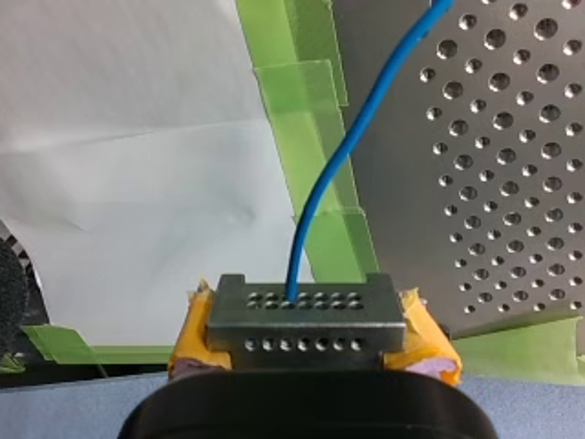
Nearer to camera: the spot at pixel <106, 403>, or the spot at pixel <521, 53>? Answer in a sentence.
Measured from the camera, the closer of the spot at pixel <106, 403> and the spot at pixel <521, 53> is the spot at pixel <521, 53>.
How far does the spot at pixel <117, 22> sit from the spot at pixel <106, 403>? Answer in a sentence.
The Euclidean distance from the spot at pixel <106, 403> to the spot at pixel <117, 22> measures 13.9 inches.
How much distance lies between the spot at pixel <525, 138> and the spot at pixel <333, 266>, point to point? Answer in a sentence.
The spot at pixel <525, 138> and the spot at pixel <333, 266> are 5.5 inches apart.
